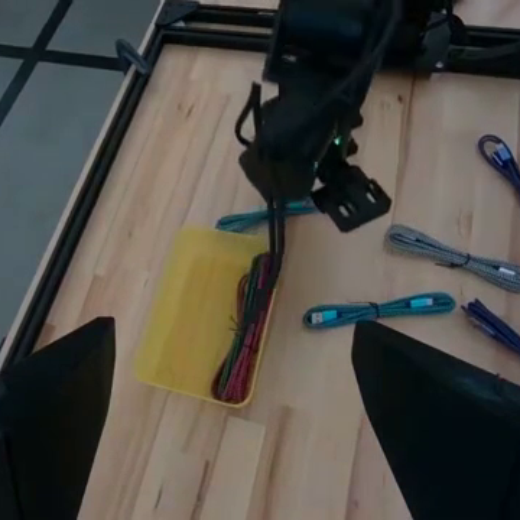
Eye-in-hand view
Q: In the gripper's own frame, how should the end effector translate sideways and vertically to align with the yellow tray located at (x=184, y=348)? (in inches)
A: 1.2 in to the left; 8.9 in down.
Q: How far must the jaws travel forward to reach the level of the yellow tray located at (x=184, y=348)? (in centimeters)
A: 38.6 cm.
